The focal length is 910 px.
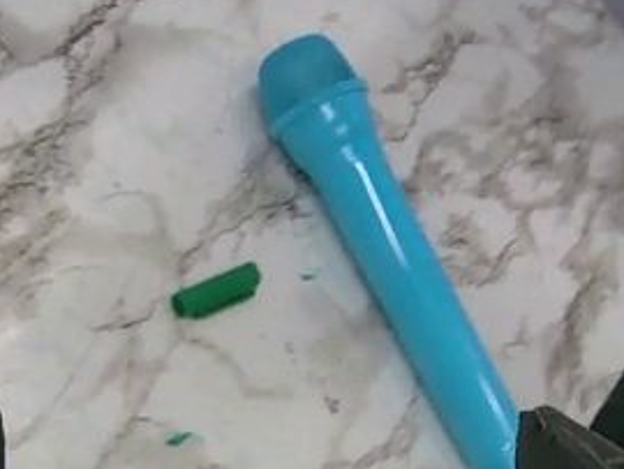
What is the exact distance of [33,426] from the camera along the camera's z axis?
32.3 centimetres

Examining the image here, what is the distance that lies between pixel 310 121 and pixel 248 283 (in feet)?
0.263

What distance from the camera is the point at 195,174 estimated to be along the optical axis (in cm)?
41.2

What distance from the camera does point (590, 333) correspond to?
1.678 ft

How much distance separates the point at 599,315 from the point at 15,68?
342 millimetres

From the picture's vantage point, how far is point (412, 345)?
41.7 centimetres

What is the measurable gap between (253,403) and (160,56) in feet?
0.556

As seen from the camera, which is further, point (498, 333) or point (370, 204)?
point (498, 333)

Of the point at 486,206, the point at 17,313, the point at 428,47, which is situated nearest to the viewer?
the point at 17,313

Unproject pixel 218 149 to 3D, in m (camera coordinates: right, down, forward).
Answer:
(-0.044, -0.039, 0.425)

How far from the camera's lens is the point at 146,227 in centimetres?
38.6

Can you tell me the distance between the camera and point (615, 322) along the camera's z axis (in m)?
0.527

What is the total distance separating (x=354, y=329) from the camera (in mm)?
422

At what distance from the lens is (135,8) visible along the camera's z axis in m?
0.435

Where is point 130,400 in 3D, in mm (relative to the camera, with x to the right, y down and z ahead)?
(-71, 65, 347)

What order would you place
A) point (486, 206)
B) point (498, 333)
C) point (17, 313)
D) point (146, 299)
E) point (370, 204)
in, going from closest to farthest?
point (17, 313), point (146, 299), point (370, 204), point (498, 333), point (486, 206)

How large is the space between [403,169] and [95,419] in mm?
223

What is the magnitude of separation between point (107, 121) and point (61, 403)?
130mm

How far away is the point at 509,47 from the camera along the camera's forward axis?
23.15 inches

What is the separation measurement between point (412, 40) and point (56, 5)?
21.3 centimetres

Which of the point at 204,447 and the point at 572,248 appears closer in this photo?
the point at 204,447

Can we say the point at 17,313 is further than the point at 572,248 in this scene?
No

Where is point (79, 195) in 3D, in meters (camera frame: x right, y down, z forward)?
(-0.096, -0.016, 0.375)
